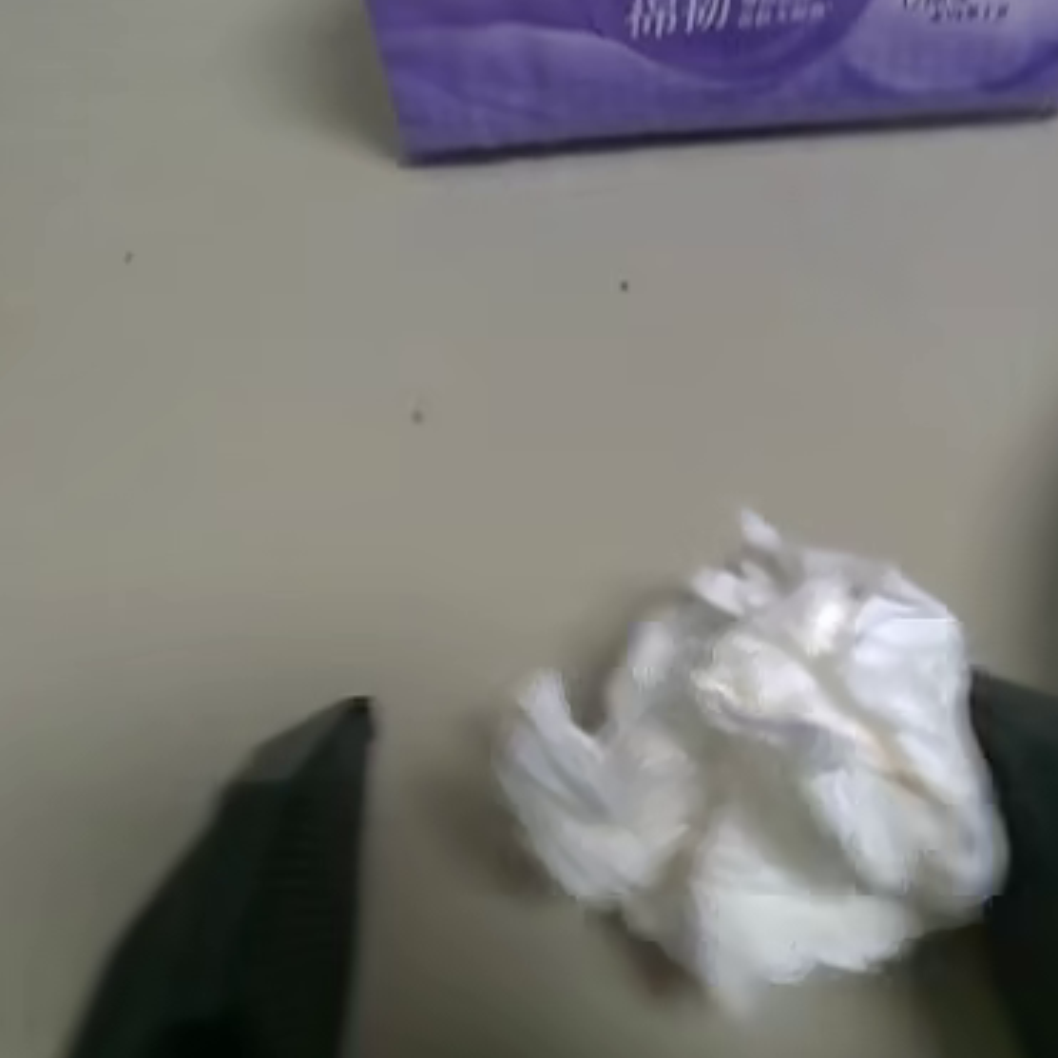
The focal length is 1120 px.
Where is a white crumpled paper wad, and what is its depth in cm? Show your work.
Pixel: (768, 748)
Endpoints: (650, 614), (904, 951)
Size in pixels = √((904 - 650)² + (951 - 614)²) = 422 px
True size ≈ 4.0 cm
Depth = focal length × true size / size in pixels = 1120 × 4.0 / 422 = 10.6 cm
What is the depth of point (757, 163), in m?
0.194
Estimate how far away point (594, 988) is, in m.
0.116
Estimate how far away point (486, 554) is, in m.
0.149
